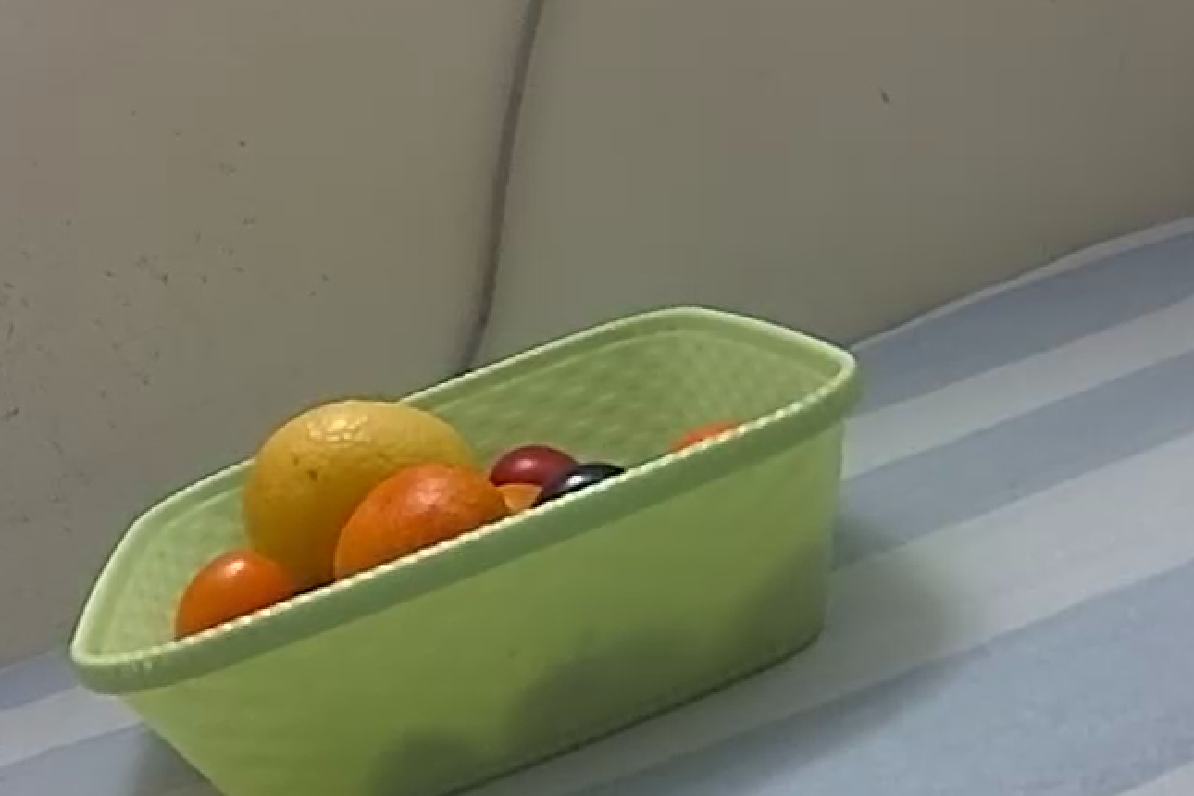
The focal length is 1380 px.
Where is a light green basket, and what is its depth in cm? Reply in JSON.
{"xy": [552, 695], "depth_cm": 27.1}
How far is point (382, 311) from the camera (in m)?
0.499
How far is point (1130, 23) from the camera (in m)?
0.495
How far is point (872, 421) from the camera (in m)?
0.419
